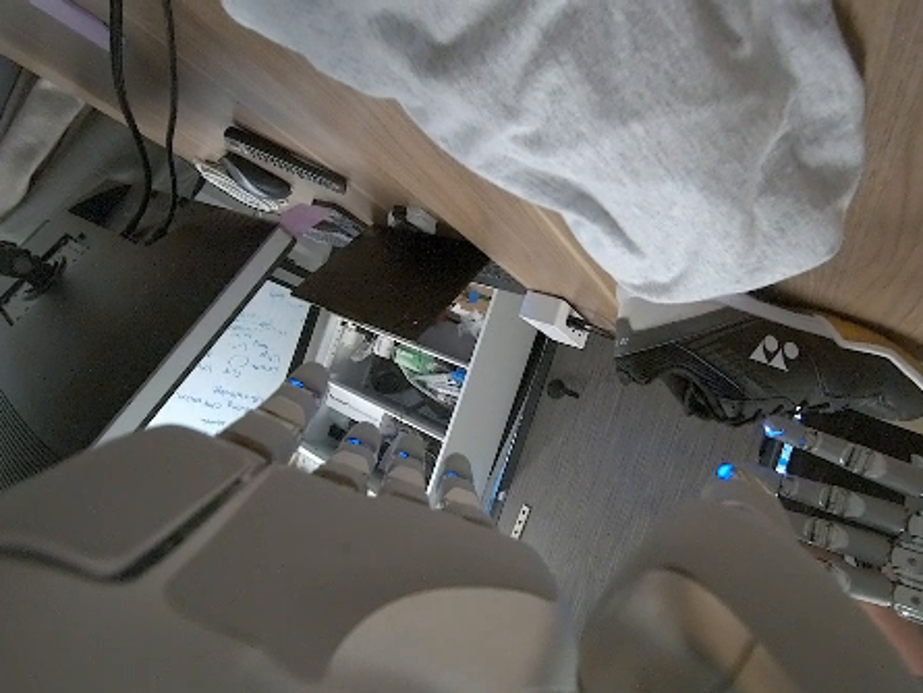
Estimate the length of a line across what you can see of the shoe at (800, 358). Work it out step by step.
True size: about 25.3 cm
Edge pixels: (617, 361), (911, 357)
Size in pixels = sqrt((911 - 617)^2 + (361 - 357)^2) = 294 px
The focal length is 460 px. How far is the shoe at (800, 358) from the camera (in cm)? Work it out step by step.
Distance = focal length * true size / size in pixels = 460 * 25.3 / 294 = 39.6 cm
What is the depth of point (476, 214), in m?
0.526
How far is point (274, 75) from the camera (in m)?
0.411
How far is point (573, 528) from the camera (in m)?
2.016
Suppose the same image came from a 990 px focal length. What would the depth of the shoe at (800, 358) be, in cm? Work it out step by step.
Distance = focal length * true size / size in pixels = 990 * 25.3 / 294 = 85.2 cm
